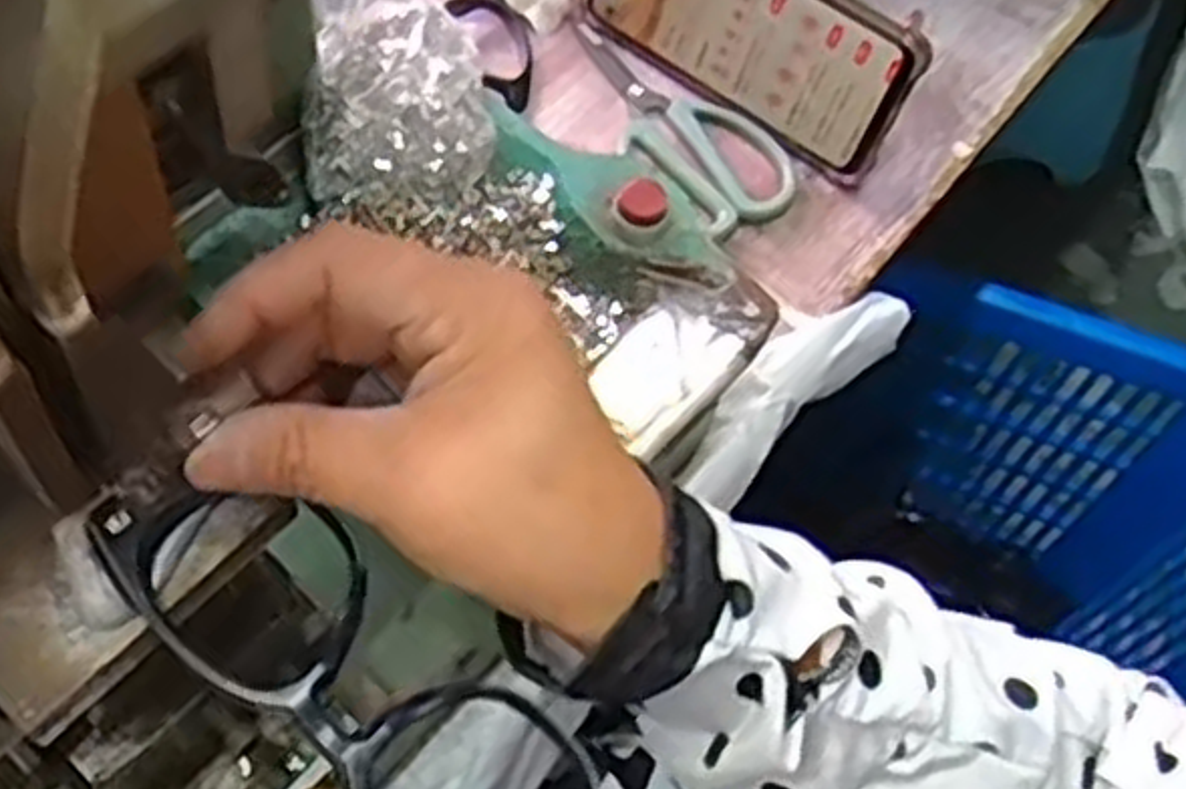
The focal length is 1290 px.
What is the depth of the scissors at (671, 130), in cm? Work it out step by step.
Opposite edges: (580, 18), (764, 224)
Actual span across the line of sight: about 13.3 cm
Span in pixels = sqrt((764 - 580)^2 + (224 - 18)^2) = 276 px
Distance = focal length * actual span / span in pixels = 1290 * 13.3 / 276 = 62.2 cm
